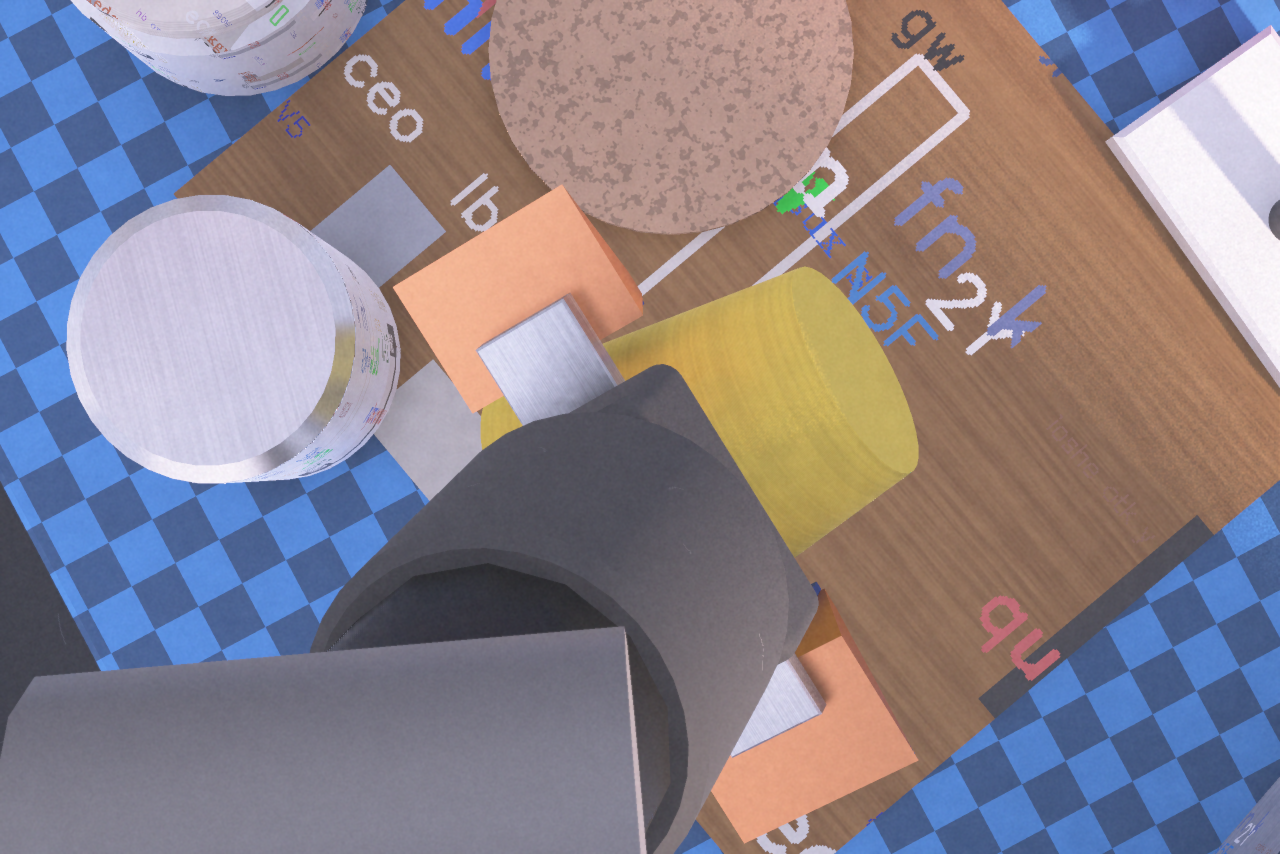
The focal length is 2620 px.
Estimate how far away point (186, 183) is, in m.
0.717
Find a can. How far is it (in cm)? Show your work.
Location: (230, 344)
Endpoints: (233, 197), (233, 482)
Apparent span = 482 − 197 = 285 px
Real span ≈ 6.5 cm
Depth = focal length × real span / apparent span = 2620 × 6.5 / 285 = 59.8 cm
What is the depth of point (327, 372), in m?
0.595
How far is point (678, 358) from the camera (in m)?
0.573
